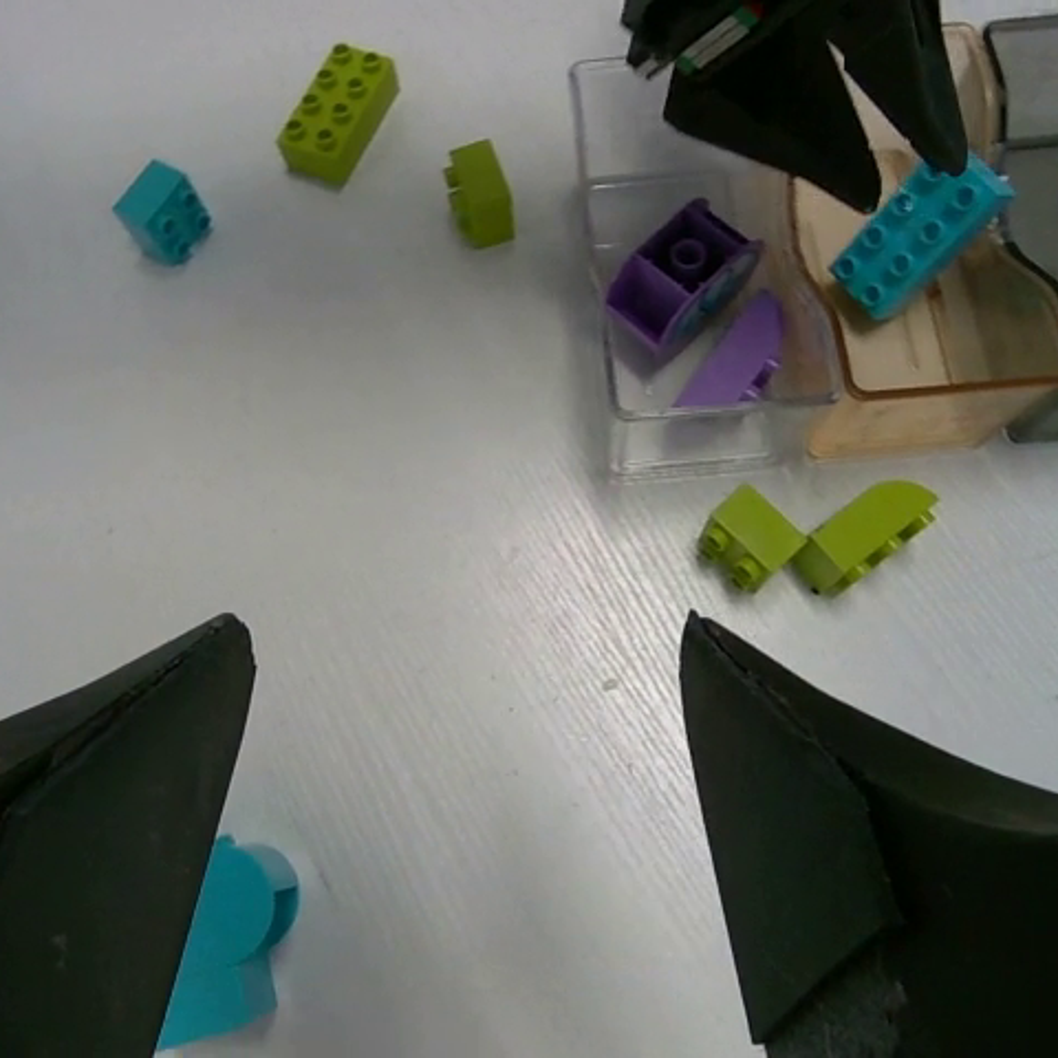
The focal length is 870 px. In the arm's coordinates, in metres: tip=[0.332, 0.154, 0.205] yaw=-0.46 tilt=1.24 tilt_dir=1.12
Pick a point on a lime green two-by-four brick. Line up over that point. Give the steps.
Lime green two-by-four brick: at (340, 113)
Going straight down, the gripper lands at: (505, 757)
Offset right in the image: about -0.079 m
Offset up in the image: about 0.291 m
Image right, in the arm's axes = (cos(yaw), sin(yaw)) = (cos(-0.46), sin(-0.46)) = (0.896, -0.444)
Image up, in the arm's axes = (-sin(yaw), cos(yaw)) = (0.444, 0.896)
Move = offset right * image right + offset up * image up = -0.079 * (0.896, -0.444) + 0.291 * (0.444, 0.896) = (0.058, 0.296) m
Target = tip + move = (0.332, 0.154) + (0.058, 0.296) = (0.390, 0.450) m
Length of the move = sqrt(0.058^2 + 0.296^2) = 0.302 m
Lined up before moving (within 0.02 m)? 0.302 >= 0.02, so no
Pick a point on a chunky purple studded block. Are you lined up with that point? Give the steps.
Chunky purple studded block: at (677, 274)
Going straight down, the gripper lands at: (505, 757)
Offset right in the image: about 0.069 m
Offset up in the image: about 0.181 m
Image right, in the arm's axes = (cos(yaw), sin(yaw)) = (cos(-0.46), sin(-0.46)) = (0.896, -0.444)
Image up, in the arm's axes = (-sin(yaw), cos(yaw)) = (0.444, 0.896)
Move = offset right * image right + offset up * image up = 0.069 * (0.896, -0.444) + 0.181 * (0.444, 0.896) = (0.142, 0.132) m
Target = tip + move = (0.332, 0.154) + (0.142, 0.132) = (0.474, 0.286) m
Length of the move = sqrt(0.142^2 + 0.132^2) = 0.194 m
Lined up (within 0.02 m)? 0.194 >= 0.02, so no
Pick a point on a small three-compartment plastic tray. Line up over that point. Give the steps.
Small three-compartment plastic tray: at (622, 430)
Going straight down, the gripper lands at: (505, 757)
Offset right in the image: about 0.044 m
Offset up in the image: about 0.110 m
Image right, in the arm's axes = (cos(yaw), sin(yaw)) = (cos(-0.46), sin(-0.46)) = (0.896, -0.444)
Image up, in the arm's axes = (-sin(yaw), cos(yaw)) = (0.444, 0.896)
Move = offset right * image right + offset up * image up = 0.044 * (0.896, -0.444) + 0.110 * (0.444, 0.896) = (0.088, 0.079) m
Target = tip + move = (0.332, 0.154) + (0.088, 0.079) = (0.420, 0.233) m
Length of the move = sqrt(0.088^2 + 0.079^2) = 0.118 m
Lined up before moving (within 0.02 m)? 0.118 >= 0.02, so no
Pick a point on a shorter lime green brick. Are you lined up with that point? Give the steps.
Shorter lime green brick: at (481, 192)
Going straight down, the gripper lands at: (505, 757)
Offset right in the image: about -0.010 m
Offset up in the image: about 0.232 m
Image right, in the arm's axes = (cos(yaw), sin(yaw)) = (cos(-0.46), sin(-0.46)) = (0.896, -0.444)
Image up, in the arm's axes = (-sin(yaw), cos(yaw)) = (0.444, 0.896)
Move = offset right * image right + offset up * image up = -0.010 * (0.896, -0.444) + 0.232 * (0.444, 0.896) = (0.094, 0.212) m
Target = tip + move = (0.332, 0.154) + (0.094, 0.212) = (0.426, 0.366) m
Length of the move = sqrt(0.094^2 + 0.212^2) = 0.232 m
Lined up (within 0.02 m)? 0.232 >= 0.02, so no
